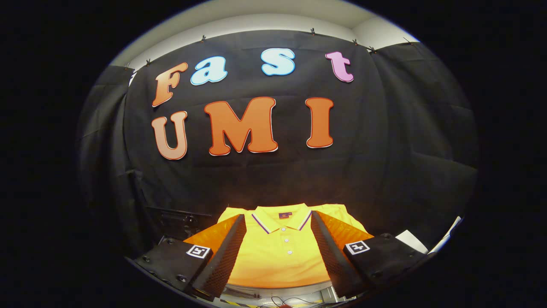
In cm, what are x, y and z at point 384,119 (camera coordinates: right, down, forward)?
(80.7, -34.5, 78.1)

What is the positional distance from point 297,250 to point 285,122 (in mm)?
658

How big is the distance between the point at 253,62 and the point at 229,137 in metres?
0.530

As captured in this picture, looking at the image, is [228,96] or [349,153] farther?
[349,153]

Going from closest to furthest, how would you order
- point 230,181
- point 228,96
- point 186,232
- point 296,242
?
point 296,242
point 186,232
point 228,96
point 230,181

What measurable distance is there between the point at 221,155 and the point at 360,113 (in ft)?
3.000

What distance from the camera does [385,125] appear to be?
2.593ft

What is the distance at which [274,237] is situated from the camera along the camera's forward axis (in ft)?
1.004

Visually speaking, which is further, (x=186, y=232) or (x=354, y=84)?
(x=354, y=84)

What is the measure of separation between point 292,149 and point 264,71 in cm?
54.2

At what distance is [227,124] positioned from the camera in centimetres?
67.7

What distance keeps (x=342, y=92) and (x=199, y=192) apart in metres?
1.160

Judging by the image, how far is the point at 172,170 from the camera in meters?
0.722

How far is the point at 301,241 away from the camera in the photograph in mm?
285

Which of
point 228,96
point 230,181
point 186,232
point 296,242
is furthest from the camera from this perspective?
point 230,181

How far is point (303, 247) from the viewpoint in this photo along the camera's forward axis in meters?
0.262

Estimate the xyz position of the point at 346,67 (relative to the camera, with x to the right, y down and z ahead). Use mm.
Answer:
(484, -742, 680)

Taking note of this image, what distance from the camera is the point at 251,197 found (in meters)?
0.809

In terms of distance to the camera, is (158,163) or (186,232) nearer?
(186,232)

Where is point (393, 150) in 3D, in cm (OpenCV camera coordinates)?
(86.6, -7.9, 77.3)

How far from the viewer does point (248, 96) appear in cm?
66.2

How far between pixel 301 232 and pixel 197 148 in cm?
69.5

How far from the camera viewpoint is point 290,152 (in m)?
0.766
